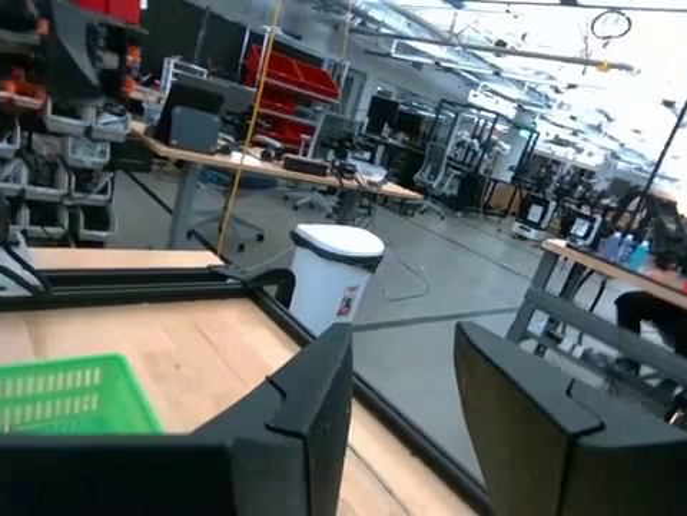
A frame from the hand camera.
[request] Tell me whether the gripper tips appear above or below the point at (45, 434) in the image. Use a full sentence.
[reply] In the image, the gripper tips are above the point at (45, 434).
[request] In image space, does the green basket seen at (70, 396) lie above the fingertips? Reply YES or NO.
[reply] NO.
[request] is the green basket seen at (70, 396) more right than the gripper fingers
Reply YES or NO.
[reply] NO
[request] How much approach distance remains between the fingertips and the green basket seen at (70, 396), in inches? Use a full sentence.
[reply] In the gripper's forward direction, the gap from the tips to the green basket seen at (70, 396) measures 9.5 in.
